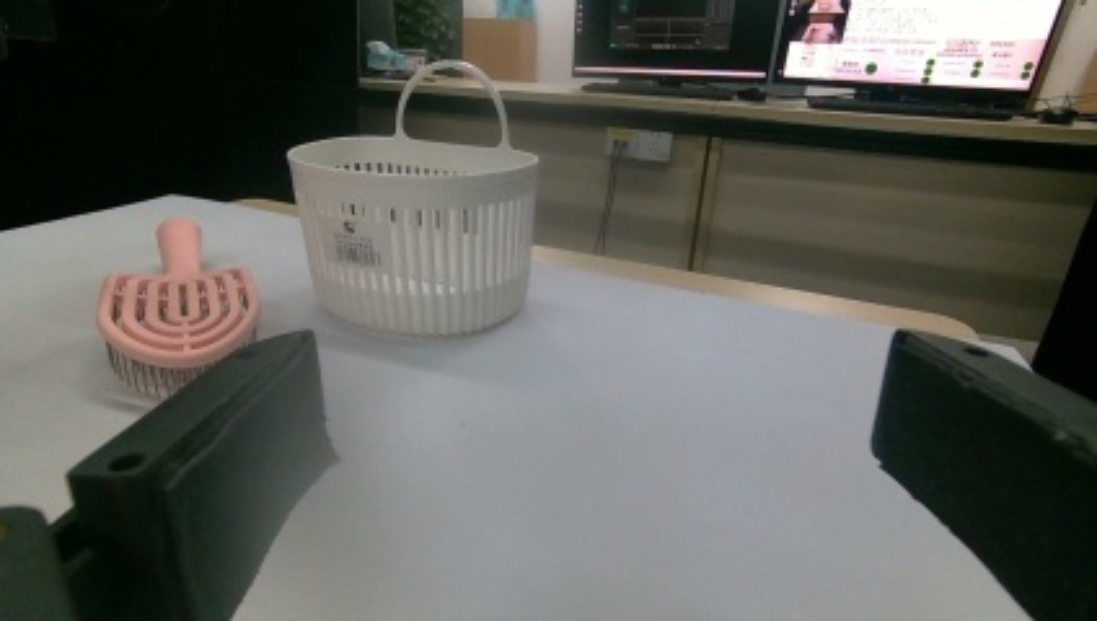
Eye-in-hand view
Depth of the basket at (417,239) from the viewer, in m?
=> 0.312
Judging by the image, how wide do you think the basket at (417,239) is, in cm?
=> 14.3
